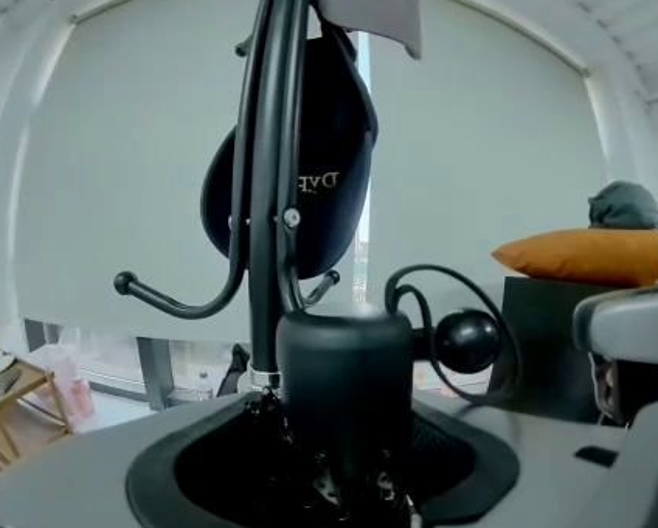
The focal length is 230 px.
Is a coat rack in the frame? Return a boolean.
true
Which sits in front relative to the camera, pixel [526, 191] or pixel [294, 157]?
pixel [294, 157]
